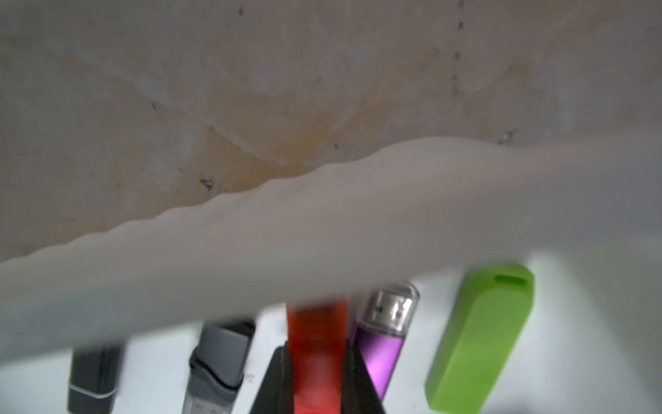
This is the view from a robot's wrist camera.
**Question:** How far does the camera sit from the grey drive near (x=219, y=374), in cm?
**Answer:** Looks like 10.5 centimeters.

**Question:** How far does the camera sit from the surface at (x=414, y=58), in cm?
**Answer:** Depth: 7.7 centimeters.

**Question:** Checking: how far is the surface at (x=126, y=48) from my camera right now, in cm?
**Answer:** It's 7.4 centimeters away.

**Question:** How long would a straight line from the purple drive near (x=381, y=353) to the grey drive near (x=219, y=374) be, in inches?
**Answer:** approx 2.4 inches

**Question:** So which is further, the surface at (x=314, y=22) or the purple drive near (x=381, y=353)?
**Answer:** The purple drive near (x=381, y=353) sits farther back.

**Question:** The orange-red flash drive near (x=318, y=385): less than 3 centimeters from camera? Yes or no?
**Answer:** no

